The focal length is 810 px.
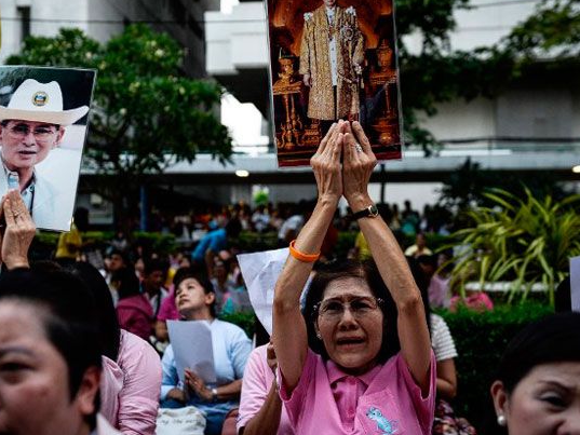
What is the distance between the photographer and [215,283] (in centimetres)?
1150

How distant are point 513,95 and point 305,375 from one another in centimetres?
3047

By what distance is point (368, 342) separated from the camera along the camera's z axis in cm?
325

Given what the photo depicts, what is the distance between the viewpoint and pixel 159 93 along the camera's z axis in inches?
815

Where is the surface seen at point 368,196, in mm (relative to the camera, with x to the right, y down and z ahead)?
(307, -80, 3155)

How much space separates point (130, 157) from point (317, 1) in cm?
2190

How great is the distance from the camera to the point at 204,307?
20.5 feet

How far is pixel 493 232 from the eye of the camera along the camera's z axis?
8.48 metres

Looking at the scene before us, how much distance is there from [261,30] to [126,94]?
1153 cm

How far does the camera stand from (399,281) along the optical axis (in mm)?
3009

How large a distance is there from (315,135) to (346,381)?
41.6 inches

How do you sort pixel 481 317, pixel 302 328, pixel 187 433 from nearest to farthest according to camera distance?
pixel 302 328 < pixel 187 433 < pixel 481 317

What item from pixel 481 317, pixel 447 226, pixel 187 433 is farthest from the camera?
pixel 447 226

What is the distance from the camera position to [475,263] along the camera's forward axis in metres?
8.55

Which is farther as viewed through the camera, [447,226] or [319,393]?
[447,226]

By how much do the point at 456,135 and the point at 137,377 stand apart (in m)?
29.6

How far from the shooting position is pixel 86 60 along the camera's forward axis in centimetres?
2101

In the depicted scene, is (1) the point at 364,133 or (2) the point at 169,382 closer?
(1) the point at 364,133

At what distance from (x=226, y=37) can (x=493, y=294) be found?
25255 millimetres

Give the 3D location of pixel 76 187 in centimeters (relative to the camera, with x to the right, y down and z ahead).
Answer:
(-110, -15, 412)

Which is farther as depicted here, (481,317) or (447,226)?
(447,226)

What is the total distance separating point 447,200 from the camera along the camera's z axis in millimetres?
17336

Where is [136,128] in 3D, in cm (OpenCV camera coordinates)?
(-425, -245, 2226)
